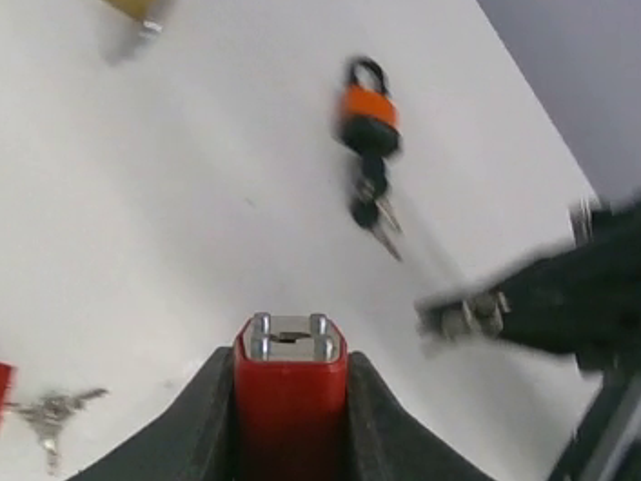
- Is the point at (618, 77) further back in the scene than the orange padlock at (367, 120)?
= Yes.
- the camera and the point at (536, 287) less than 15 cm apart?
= No.
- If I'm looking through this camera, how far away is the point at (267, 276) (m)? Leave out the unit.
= 0.437
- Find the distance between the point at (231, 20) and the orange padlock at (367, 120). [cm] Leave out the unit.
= 11.6
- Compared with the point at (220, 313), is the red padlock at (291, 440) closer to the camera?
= Yes.
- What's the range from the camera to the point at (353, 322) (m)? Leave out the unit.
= 0.465
